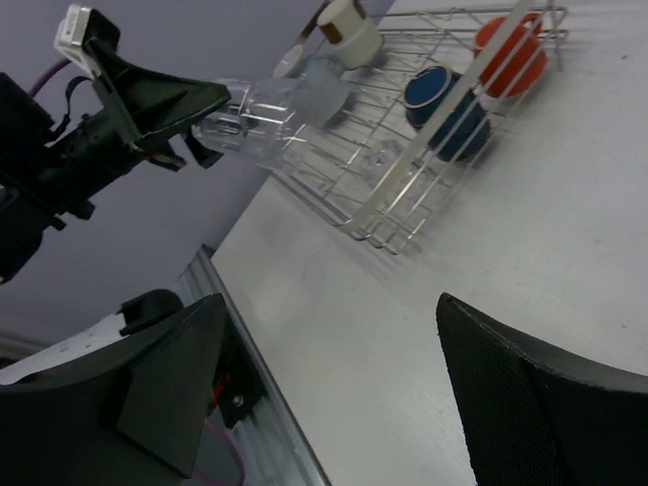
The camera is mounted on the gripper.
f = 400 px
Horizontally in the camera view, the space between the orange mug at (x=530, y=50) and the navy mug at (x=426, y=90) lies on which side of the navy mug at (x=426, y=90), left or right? right
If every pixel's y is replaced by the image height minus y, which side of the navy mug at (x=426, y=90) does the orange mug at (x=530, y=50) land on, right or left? right
